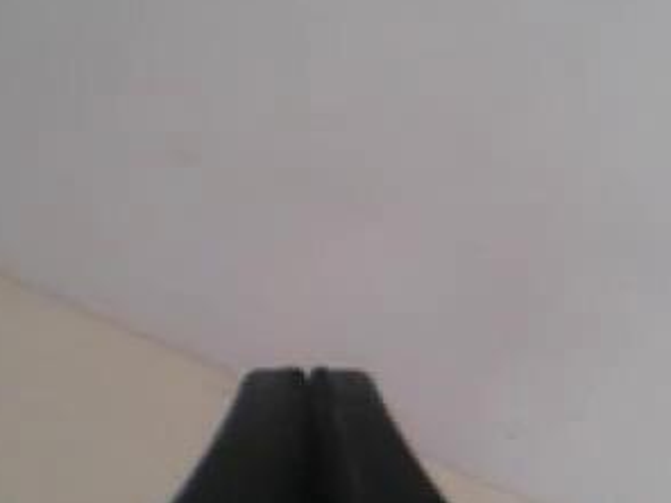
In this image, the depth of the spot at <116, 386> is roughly 691 mm.
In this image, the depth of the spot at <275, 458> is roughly 97 mm.
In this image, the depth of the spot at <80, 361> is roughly 693 mm.
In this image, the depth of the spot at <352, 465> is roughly 96 mm.
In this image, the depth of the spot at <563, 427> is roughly 826 mm.
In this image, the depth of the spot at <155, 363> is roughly 743 mm.
